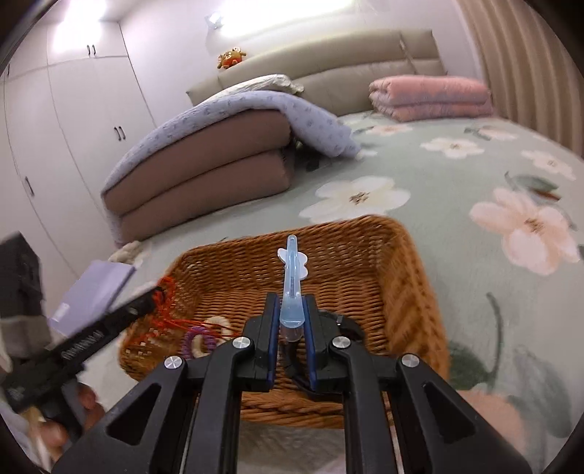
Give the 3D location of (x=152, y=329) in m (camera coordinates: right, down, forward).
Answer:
(-0.161, 0.100, 0.209)

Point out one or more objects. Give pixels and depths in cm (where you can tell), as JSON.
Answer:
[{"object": "purple coil hair tie", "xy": [196, 331]}, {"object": "light blue hair clip", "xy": [290, 284]}, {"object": "pale bead ring", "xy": [219, 323]}, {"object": "brown wicker basket", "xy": [412, 255], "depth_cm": 16.2}, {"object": "lilac box", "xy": [95, 288]}]

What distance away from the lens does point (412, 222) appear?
0.936 ft

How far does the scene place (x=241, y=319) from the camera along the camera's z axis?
232 millimetres

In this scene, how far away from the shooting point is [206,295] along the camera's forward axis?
293 millimetres

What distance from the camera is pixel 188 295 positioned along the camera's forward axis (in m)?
0.278

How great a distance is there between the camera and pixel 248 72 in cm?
119.4

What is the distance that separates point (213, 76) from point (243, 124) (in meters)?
1.332

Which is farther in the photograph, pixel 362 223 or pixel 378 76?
pixel 378 76

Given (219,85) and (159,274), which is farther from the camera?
(219,85)

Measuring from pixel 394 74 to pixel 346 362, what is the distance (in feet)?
5.550

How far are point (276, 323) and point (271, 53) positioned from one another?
5.529 feet

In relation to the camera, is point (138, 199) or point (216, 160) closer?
point (216, 160)

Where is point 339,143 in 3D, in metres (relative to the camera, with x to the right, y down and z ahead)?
(0.121, -0.248, 0.513)

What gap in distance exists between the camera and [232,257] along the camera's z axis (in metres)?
0.276

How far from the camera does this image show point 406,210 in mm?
312

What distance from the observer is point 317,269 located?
0.248 meters

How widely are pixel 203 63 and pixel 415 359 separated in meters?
2.075
